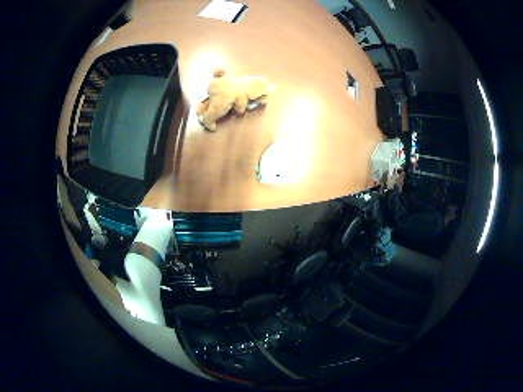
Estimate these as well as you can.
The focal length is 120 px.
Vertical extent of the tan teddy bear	8.9 cm
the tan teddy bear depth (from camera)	21.8 cm
